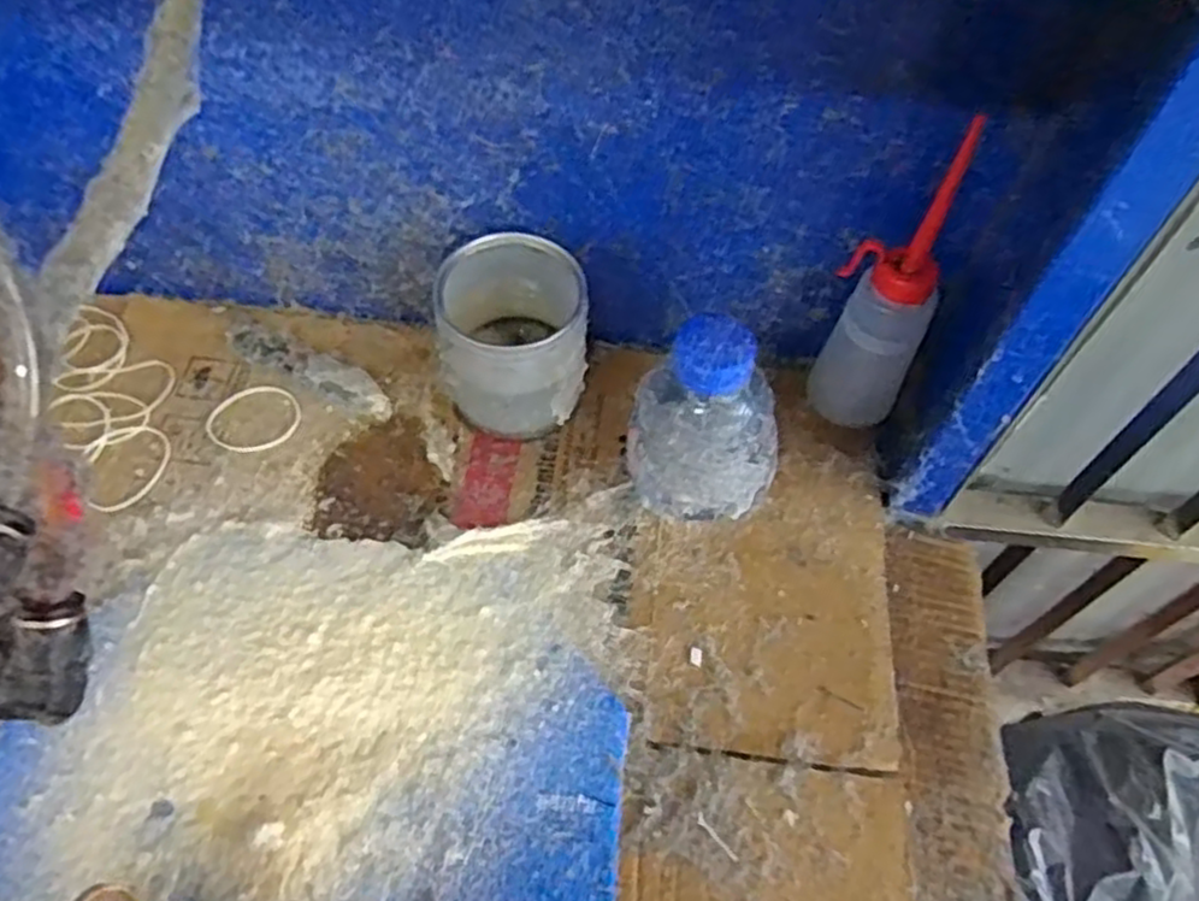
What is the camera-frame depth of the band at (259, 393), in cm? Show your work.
Edge pixels: (205, 420), (302, 420)
True size across the view: about 5.7 cm
Apparent size = 302 - 205 = 97 px
Focal length: about 850 px
Distance from the camera = focal length * true size / apparent size = 850 * 5.7 / 97 = 49.9 cm
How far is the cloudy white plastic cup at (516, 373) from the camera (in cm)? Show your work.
Edge pixels: (509, 232), (509, 438)
True size across the view: about 12.1 cm
Apparent size = 438 - 232 = 206 px
Distance from the camera = focal length * true size / apparent size = 850 * 12.1 / 206 = 49.9 cm
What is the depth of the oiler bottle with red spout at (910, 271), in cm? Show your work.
Edge pixels: (972, 119), (893, 406)
True size across the view: about 16.0 cm
Apparent size = sqrt((972 - 893)^2 + (406 - 119)^2) = 298 px
Distance from the camera = focal length * true size / apparent size = 850 * 16.0 / 298 = 45.6 cm
